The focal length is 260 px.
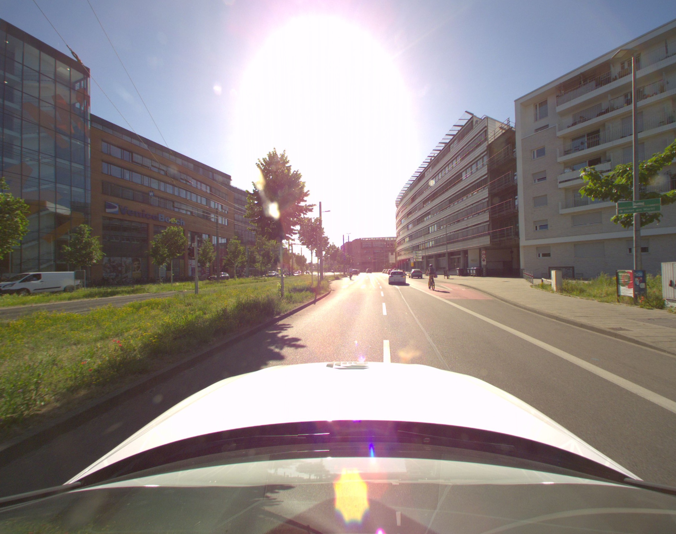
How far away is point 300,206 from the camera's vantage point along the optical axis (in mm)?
10534

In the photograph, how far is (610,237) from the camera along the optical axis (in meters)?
23.8

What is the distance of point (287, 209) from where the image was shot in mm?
10676

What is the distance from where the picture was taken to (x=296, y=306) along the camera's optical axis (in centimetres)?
950

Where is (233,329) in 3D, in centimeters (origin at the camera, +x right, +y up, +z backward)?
(-234, -137, -580)

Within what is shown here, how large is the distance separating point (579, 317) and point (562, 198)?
27.7 metres

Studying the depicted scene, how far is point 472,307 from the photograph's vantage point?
32.1ft

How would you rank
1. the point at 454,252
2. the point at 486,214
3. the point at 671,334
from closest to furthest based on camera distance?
the point at 671,334 < the point at 486,214 < the point at 454,252

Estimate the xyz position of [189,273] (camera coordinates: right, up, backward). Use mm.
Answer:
(-31250, -1380, -54926)

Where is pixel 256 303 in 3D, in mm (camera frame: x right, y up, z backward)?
(-2455, -1102, -7811)

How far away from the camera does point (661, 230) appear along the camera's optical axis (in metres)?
21.2

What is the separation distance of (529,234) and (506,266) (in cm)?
1206

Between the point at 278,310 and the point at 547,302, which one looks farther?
the point at 547,302

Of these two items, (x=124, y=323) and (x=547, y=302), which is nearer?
(x=124, y=323)

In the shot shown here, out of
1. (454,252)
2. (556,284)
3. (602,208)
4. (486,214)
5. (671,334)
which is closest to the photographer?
(671,334)

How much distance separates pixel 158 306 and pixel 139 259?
4331cm

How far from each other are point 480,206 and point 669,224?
59.7 ft

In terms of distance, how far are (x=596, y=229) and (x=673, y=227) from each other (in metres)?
4.73

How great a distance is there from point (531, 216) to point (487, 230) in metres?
6.28

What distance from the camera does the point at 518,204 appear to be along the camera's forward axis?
31412 mm

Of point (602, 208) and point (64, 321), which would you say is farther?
point (602, 208)

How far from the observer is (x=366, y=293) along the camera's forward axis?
51.8 ft

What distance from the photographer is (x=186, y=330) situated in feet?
18.4
